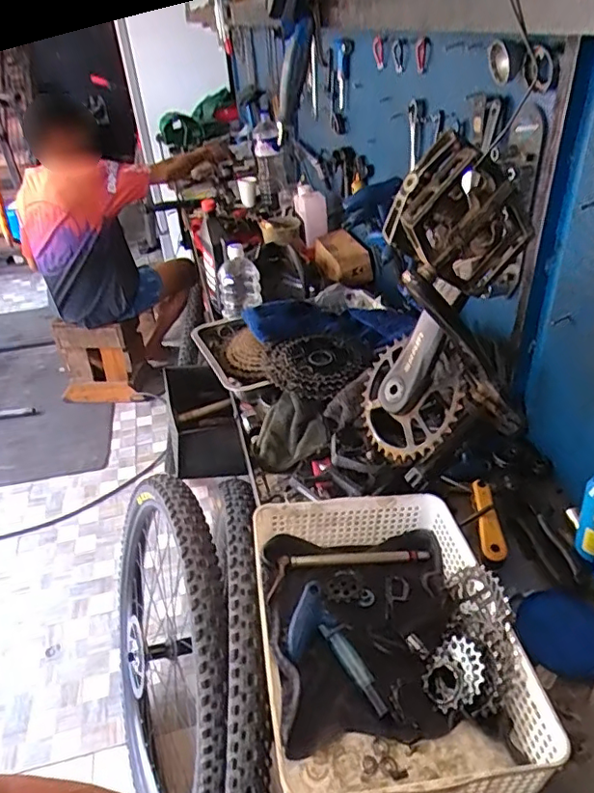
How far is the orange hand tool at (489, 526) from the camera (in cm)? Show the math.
Edge pixels: (477, 480), (498, 563)
Actual span across the view ~ 11.3 cm
Span in pixels = sqrt((498 - 477)**2 + (563 - 480)**2) = 86 px
Focal length ~ 560 px
Distance from the camera = focal length * actual span / span in pixels = 560 * 11.3 / 86 = 73.6 cm
